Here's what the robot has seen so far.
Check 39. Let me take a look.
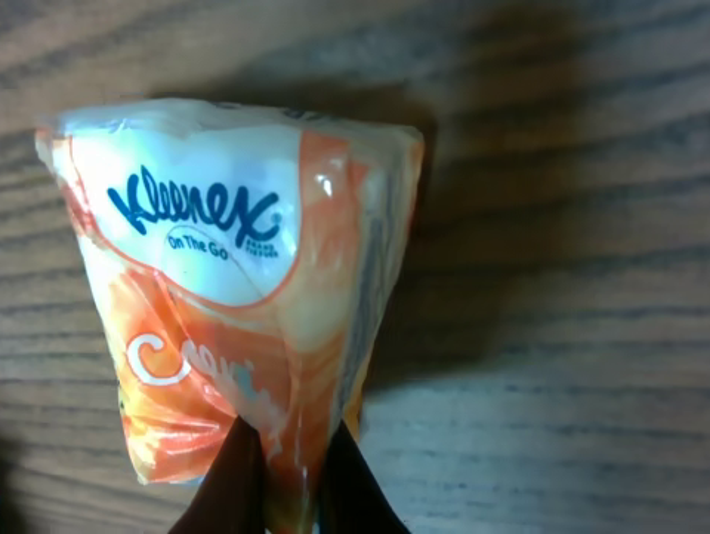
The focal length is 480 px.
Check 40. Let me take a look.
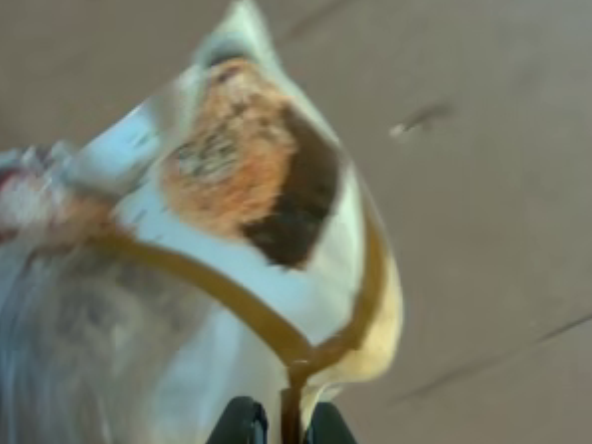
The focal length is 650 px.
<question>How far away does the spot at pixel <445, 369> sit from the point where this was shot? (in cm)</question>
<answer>24.6</answer>
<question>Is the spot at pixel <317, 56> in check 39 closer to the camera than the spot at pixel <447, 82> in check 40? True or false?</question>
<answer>True</answer>
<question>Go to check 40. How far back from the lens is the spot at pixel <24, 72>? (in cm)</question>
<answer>21.1</answer>
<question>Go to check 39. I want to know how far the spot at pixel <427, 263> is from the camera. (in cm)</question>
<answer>9.0</answer>
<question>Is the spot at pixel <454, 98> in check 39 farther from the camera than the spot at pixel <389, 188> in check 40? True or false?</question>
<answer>False</answer>
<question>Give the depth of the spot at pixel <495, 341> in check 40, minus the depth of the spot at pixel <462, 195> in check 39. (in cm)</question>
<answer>15.5</answer>
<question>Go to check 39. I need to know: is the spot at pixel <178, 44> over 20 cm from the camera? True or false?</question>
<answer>False</answer>
